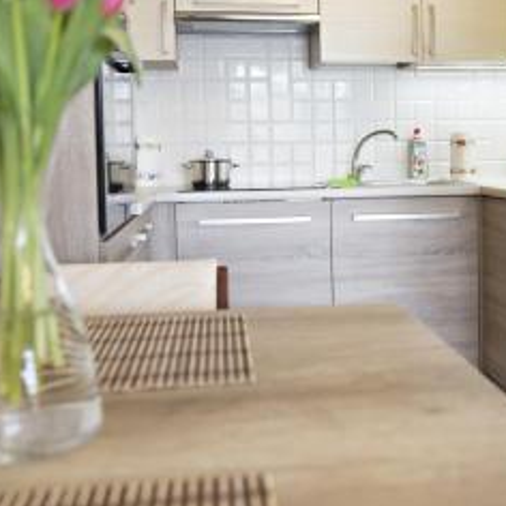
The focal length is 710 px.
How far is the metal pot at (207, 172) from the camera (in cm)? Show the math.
Edge pixels: (183, 165), (238, 165)
Physical size ≈ 25.4 cm
Apparent size = 238 - 183 = 55 px
Distance from the camera = focal length * physical size / apparent size = 710 * 25.4 / 55 = 327.9 cm
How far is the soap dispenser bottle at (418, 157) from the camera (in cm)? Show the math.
Edge pixels: (417, 127), (417, 180)
Physical size ≈ 26.4 cm
Apparent size = 180 - 127 = 53 px
Distance from the camera = focal length * physical size / apparent size = 710 * 26.4 / 53 = 353.7 cm
